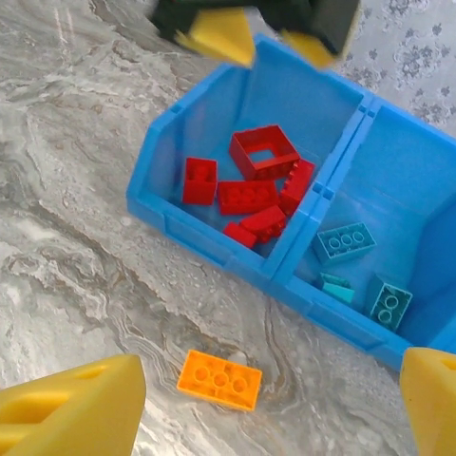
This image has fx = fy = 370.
the loose orange brick separation from fingertips ... 23 centimeters
